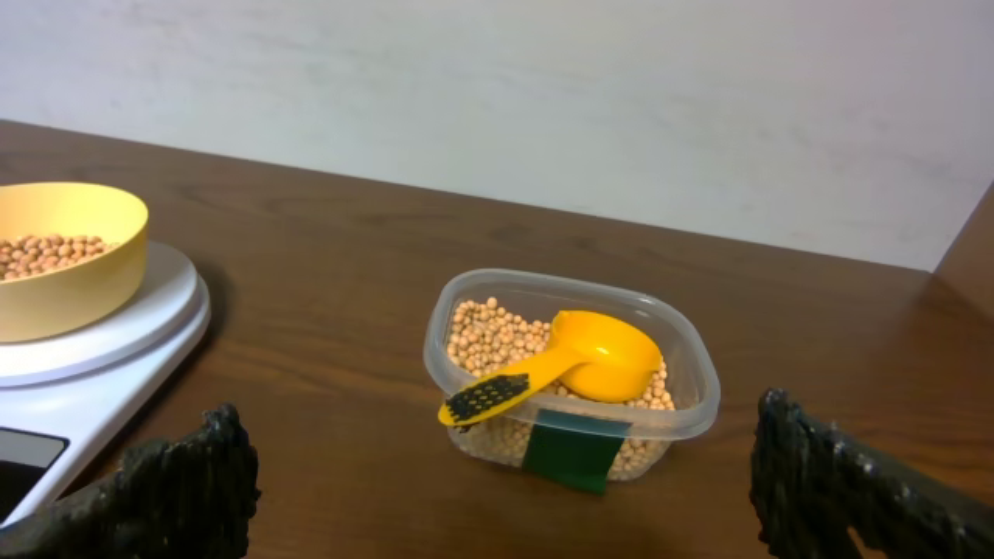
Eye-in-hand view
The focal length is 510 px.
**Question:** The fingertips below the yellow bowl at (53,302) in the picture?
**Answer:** yes

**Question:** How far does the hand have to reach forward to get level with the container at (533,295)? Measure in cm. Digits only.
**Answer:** 22.7

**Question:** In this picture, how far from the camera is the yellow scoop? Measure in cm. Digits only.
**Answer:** 28.7

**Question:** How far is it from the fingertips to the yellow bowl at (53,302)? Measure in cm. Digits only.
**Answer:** 26.9

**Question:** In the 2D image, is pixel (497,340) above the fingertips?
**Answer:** yes

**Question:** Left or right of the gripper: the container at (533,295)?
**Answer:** right

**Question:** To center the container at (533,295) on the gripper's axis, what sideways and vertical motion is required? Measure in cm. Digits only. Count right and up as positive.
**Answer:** 2.6, -7.9

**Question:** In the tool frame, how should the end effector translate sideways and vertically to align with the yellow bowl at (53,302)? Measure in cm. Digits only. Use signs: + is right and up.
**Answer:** -22.0, -4.4

